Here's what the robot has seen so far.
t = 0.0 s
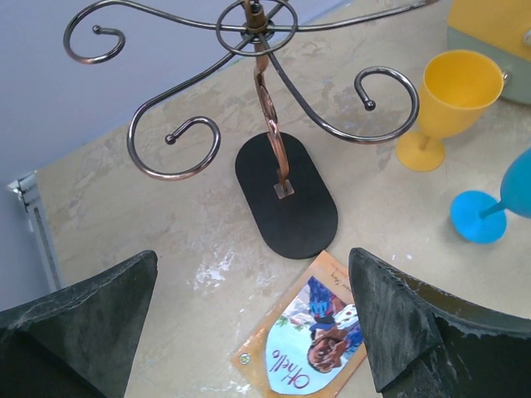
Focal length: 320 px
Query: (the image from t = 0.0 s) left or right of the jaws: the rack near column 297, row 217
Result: right
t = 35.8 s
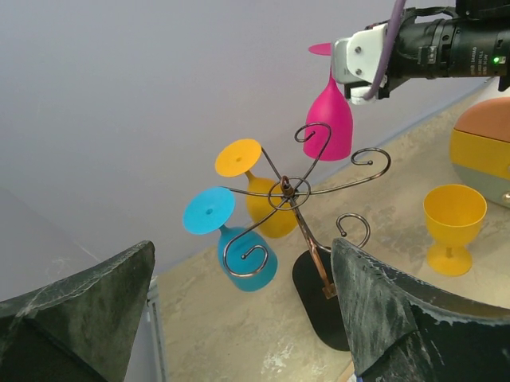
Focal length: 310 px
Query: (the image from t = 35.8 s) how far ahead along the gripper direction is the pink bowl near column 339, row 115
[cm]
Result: 31
